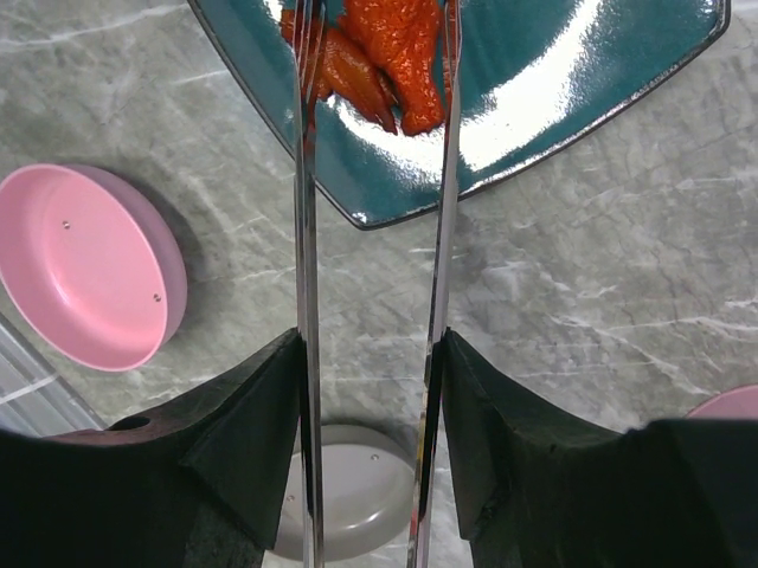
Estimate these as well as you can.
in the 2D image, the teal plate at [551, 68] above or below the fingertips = Above.
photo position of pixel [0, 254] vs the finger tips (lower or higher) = Higher.
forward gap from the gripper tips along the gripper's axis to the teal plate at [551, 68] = 11 centimeters.
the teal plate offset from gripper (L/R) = Right 7 centimeters.
